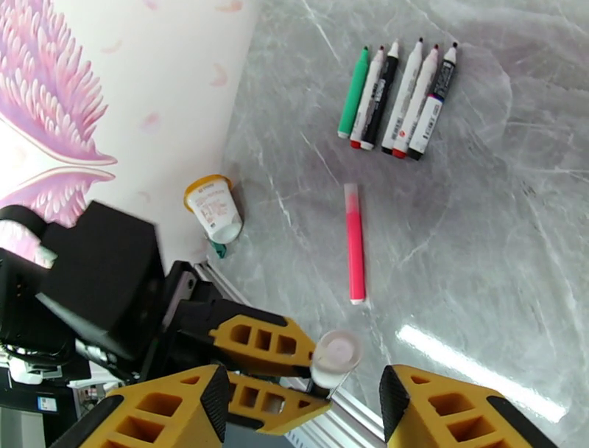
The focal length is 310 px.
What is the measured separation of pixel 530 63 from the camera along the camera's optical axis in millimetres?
184

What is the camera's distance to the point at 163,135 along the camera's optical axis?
61.8cm

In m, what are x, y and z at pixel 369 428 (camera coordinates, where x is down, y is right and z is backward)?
(0.242, 0.080, -0.306)

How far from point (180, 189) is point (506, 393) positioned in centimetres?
70.8

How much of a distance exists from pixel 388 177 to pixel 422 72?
11.9cm

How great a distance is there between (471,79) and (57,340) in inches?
15.06

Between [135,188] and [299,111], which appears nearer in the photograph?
[299,111]

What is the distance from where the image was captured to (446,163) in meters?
0.263

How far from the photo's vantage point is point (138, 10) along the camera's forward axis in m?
0.475

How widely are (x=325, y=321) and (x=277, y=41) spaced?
490 mm

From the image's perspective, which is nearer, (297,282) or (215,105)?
(297,282)

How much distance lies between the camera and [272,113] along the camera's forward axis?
503 mm

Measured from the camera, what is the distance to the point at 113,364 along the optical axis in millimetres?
147

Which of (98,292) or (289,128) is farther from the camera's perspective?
(289,128)

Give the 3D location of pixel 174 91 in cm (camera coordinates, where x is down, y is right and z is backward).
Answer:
(-29.6, -28.2, -59.9)

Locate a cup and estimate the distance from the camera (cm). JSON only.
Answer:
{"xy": [213, 210], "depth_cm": 53.1}

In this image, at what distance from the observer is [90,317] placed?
7.2 centimetres

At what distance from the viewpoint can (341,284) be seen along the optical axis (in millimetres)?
362
